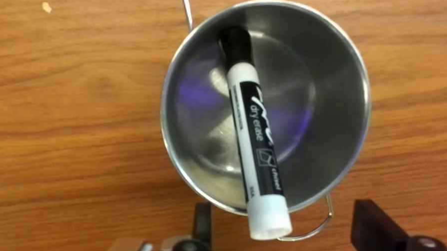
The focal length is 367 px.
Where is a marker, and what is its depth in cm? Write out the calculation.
Position in the image: (256, 134)
Edge pixels: (236, 136), (270, 130)
Size in the image = sqrt((270 - 236)^2 + (136 - 130)^2) = 35 px
Physical size ≈ 1.3 cm
Depth = focal length * physical size / size in the image = 367 * 1.3 / 35 = 13.6 cm
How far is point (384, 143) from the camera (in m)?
0.248
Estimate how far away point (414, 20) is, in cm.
22.8
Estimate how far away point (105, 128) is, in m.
0.224
